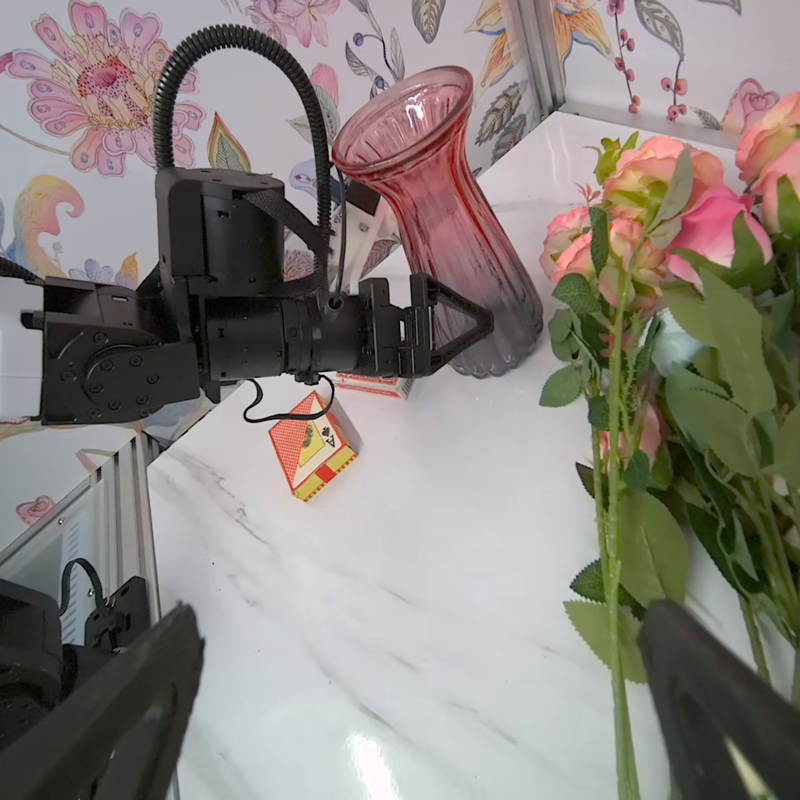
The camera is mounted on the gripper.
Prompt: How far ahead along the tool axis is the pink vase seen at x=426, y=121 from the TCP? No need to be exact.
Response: 28cm

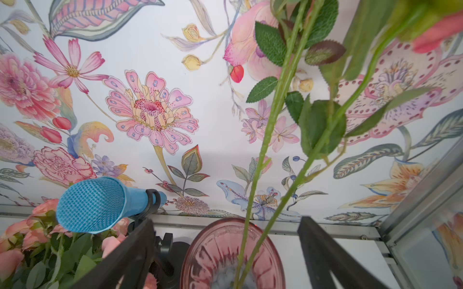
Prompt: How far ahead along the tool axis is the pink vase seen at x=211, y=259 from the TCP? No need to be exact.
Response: 4cm

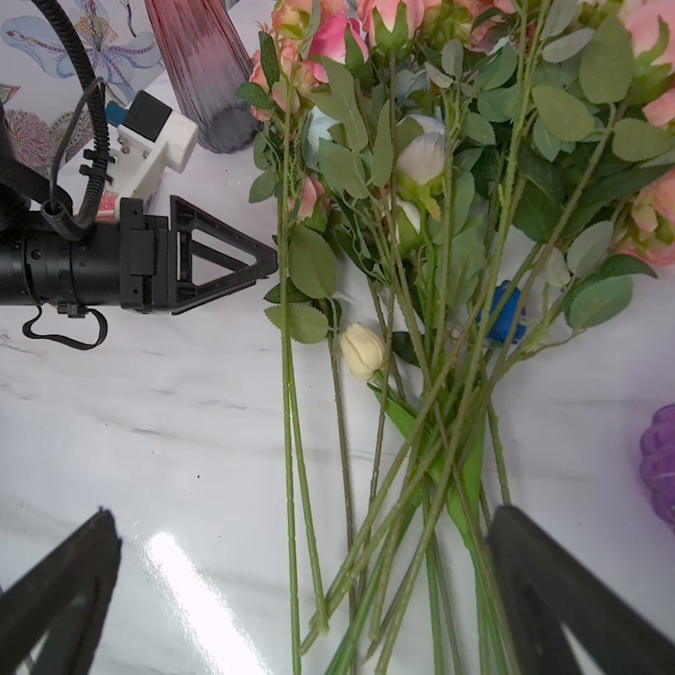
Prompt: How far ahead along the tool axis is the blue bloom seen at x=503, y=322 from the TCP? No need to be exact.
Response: 19cm

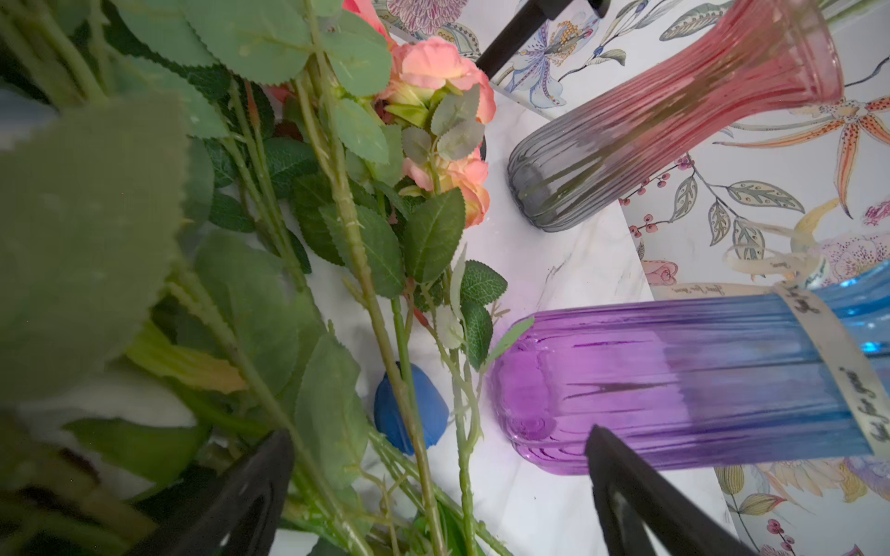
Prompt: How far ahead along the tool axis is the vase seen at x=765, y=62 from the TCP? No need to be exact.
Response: 17cm

